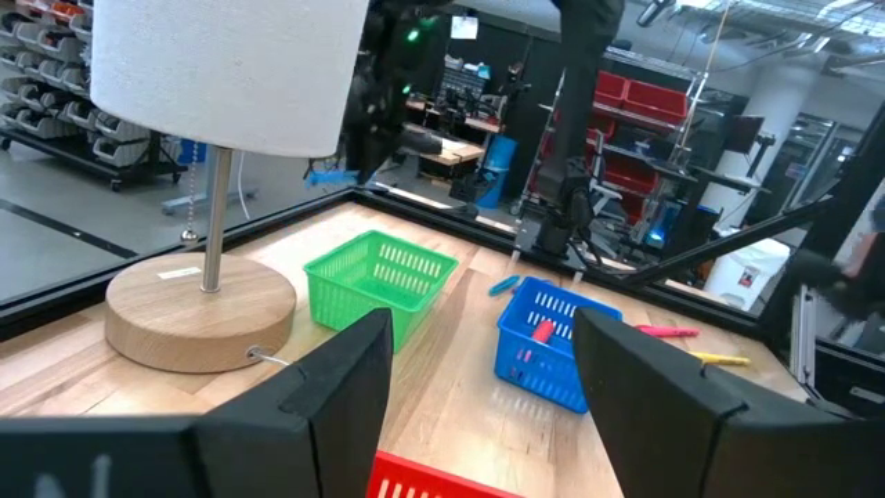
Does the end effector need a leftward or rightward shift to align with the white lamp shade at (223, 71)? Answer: Left.
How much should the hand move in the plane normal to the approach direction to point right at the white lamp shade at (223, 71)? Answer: It's 5.6 in left and 2.6 in up in the gripper's frame.
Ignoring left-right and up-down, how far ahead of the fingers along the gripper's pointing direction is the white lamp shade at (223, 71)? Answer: Around 7.3 in forward.
